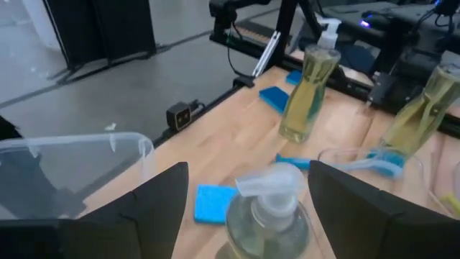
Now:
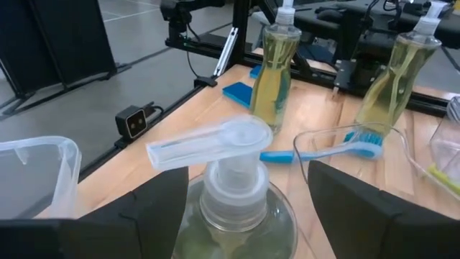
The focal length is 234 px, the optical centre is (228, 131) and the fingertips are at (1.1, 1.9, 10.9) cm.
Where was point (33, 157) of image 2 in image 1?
[120, 147]
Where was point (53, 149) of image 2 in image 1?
[135, 143]
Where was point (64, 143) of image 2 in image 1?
[142, 140]
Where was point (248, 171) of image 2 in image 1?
[286, 197]
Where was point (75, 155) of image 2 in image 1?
[149, 149]
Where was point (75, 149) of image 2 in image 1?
[149, 144]
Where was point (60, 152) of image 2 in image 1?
[139, 146]
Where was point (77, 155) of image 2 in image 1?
[151, 150]
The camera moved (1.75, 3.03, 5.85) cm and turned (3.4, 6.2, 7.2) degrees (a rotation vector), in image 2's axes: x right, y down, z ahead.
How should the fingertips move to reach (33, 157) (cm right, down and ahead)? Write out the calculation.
In image 1: (120, 147)
Lens distortion: small
With the camera's turn undone = (120, 147) rotated by (-3.4, -6.2, -7.2) degrees = (91, 178)
Shift in x = 91 - 33 = 58 px
Pixels from centre = 91 - 228 = -137 px
Depth = (focal length × move right - pixels from centre × move ahead) / shift = (234 × 1.75 - (-137) × 5.85) / 58 = (409.5 - (-801.45)) / 58 = 1210.95 / 58 = 20.9 cm
Right of the camera ≈ -17.7 cm
Down from the camera ≈ 2.4 cm
From the fingertips = (right, down, depth) - fingertips = (-17.7, 2.4, 20.9) - (1.1, 1.9, 10.9) = (-18.8, 0.5, 10.0) cm
Between the fingers? no
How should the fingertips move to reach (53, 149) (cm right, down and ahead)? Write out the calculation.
In image 1: (135, 143)
Lens distortion: small
With the camera's turn undone = (135, 143) rotated by (-3.4, -6.2, -7.2) degrees = (107, 172)
Shift in x = 107 - 53 = 54 px
Pixels from centre = 107 - 228 = -121 px
Depth = (focal length × move right - pixels from centre × move ahead) / shift = (234 × 1.75 - (-121) × 5.85) / 54 = (409.5 - (-707.85)) / 54 = 1117.35 / 54 = 20.7 cm
Right of the camera ≈ -15.7 cm
Down from the camera ≈ 1.6 cm
From the fingertips = (right, down, depth) - fingertips = (-15.7, 1.6, 20.7) - (1.1, 1.9, 10.9) = (-16.8, -0.3, 9.8) cm
Between the fingers? no
